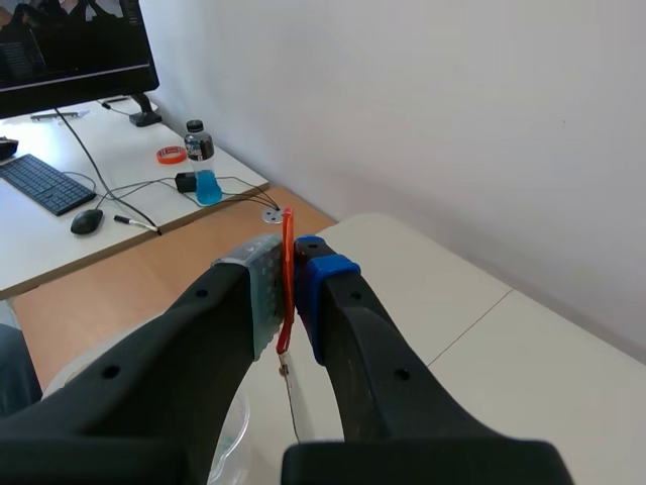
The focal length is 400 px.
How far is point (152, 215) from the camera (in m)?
1.033
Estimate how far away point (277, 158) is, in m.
1.137
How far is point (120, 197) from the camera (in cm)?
109.5
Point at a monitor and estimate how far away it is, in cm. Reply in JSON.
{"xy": [68, 51], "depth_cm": 112.7}
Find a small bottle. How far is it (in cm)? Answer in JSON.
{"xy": [200, 149], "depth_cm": 98.4}
